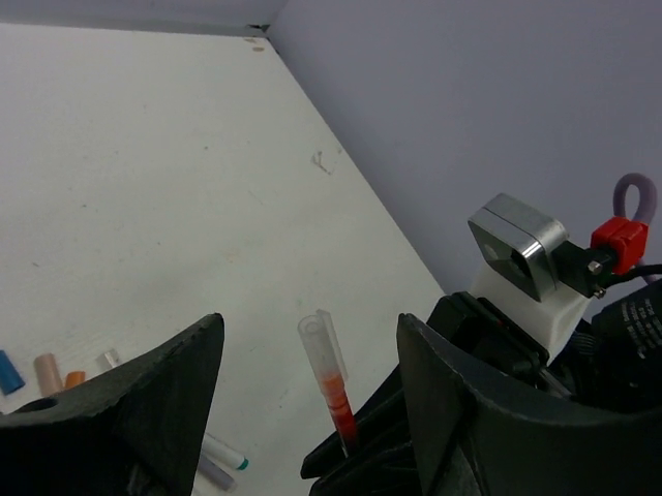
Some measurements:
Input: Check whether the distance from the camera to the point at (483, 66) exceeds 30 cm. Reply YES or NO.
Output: YES
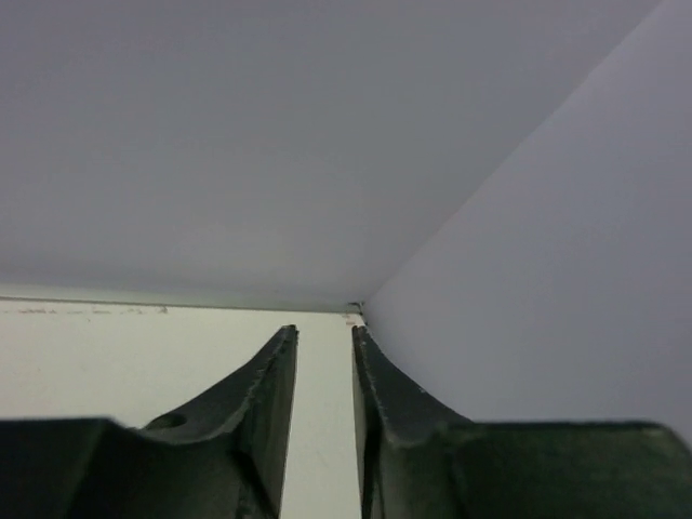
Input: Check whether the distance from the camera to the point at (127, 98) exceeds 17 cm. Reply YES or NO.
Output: YES
